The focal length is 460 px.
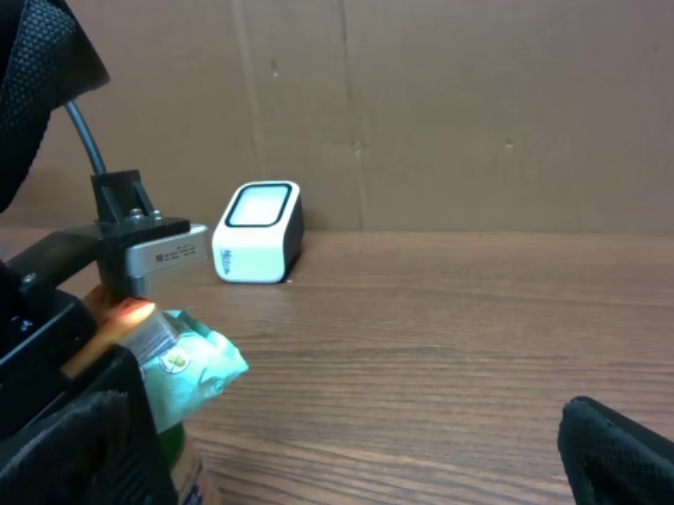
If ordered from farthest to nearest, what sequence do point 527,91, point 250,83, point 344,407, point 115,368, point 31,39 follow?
point 250,83 → point 527,91 → point 344,407 → point 115,368 → point 31,39

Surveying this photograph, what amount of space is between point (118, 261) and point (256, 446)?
0.627 ft

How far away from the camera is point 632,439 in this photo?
0.072 metres

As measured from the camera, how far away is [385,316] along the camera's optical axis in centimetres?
45.0

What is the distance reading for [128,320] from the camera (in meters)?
0.189

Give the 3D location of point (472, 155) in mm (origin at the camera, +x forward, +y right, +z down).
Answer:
(565, 169, -122)

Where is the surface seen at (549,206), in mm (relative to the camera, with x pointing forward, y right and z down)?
(565, 267, -57)

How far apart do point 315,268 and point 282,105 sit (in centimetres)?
22.5

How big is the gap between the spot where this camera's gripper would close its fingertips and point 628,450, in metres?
0.051

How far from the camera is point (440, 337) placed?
41.1 centimetres

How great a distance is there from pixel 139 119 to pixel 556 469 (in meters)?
0.678

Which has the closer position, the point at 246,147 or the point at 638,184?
the point at 638,184

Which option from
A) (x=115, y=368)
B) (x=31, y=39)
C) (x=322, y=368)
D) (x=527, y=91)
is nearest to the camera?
(x=31, y=39)

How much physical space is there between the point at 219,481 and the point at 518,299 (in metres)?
0.316

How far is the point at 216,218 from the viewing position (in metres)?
0.717

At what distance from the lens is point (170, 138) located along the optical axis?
680 mm

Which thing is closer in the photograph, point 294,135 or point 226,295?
point 226,295

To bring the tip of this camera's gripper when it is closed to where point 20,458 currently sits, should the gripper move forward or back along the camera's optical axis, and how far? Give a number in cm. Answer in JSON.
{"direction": "back", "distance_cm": 2.8}

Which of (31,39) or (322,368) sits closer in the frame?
(31,39)

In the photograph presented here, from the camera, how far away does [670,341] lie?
1.215 ft

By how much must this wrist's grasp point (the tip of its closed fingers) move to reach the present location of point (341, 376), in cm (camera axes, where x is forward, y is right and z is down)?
(28.4, 0.3, 6.9)

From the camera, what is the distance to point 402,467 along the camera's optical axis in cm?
29.4

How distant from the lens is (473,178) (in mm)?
577

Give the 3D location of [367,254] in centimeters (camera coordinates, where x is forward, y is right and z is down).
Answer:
(57.9, 3.8, 0.3)

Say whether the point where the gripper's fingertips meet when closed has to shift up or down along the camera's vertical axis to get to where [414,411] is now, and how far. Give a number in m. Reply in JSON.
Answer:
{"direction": "down", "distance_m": 0.083}

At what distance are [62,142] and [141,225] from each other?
0.679 meters

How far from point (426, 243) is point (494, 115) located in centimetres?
17.6
